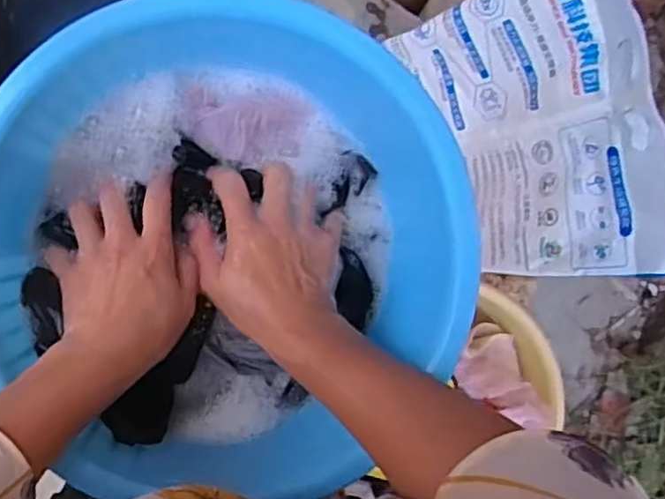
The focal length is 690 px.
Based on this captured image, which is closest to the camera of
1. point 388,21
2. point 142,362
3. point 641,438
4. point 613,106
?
point 142,362

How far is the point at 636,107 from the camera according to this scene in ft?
2.37

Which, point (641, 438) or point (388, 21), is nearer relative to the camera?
point (388, 21)

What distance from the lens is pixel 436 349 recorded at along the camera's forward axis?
0.49 meters

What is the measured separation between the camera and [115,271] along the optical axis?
1.549 ft

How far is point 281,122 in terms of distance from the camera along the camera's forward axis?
21.53 inches

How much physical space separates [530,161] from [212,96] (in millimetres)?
448

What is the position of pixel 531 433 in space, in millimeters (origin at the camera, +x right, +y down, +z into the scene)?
(104, 99, 381)

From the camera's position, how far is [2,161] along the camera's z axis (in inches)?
17.09

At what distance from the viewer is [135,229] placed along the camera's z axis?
1.615ft

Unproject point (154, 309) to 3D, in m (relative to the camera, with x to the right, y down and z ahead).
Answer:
(-0.126, 0.043, 0.471)

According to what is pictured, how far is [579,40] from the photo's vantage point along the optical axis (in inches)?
29.77

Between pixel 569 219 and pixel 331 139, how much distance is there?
1.234 feet

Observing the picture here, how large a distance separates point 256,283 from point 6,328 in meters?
0.18

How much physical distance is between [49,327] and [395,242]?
0.28m

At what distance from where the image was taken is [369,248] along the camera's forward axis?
1.879 feet

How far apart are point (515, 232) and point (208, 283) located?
18.76 inches

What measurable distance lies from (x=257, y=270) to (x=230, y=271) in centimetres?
2.2

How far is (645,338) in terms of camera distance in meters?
1.74

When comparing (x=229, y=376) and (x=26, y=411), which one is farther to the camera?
(x=229, y=376)

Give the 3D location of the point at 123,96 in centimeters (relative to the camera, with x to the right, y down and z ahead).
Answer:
(-15.7, -11.4, 50.3)

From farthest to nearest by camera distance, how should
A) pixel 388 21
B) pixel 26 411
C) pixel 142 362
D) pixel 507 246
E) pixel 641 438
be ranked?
1. pixel 641 438
2. pixel 388 21
3. pixel 507 246
4. pixel 142 362
5. pixel 26 411

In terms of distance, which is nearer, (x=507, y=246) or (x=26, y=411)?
(x=26, y=411)
